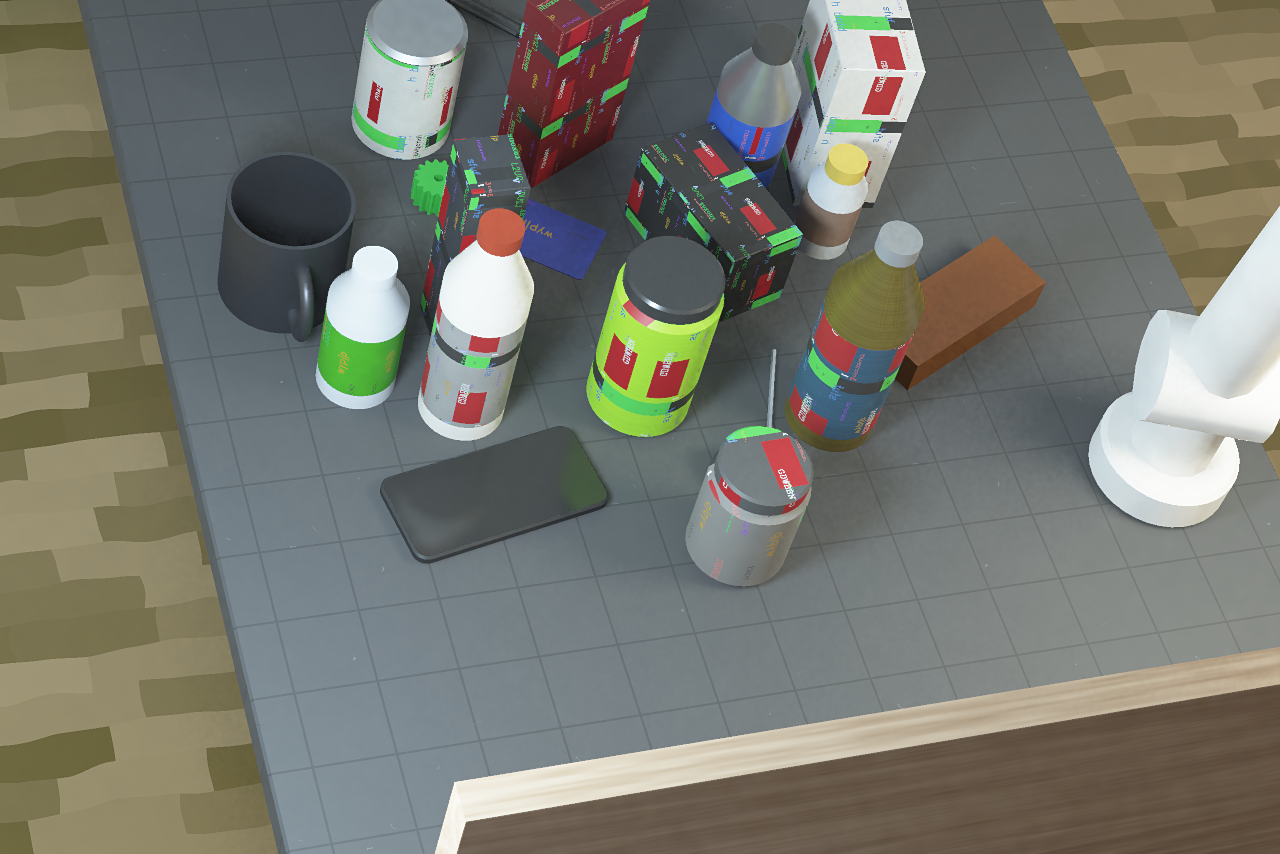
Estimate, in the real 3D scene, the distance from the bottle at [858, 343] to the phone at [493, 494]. About 27 centimetres, straight-line.
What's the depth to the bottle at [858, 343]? It's about 187 centimetres away.
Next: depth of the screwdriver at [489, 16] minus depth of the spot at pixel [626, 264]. It's 30 centimetres farther away.
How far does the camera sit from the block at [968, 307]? It's about 204 centimetres away.
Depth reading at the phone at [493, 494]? Its depth is about 188 centimetres.
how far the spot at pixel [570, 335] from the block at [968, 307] That's roughly 30 centimetres.
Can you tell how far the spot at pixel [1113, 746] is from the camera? About 134 centimetres.
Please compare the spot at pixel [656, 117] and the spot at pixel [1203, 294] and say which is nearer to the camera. That's the spot at pixel [656, 117].
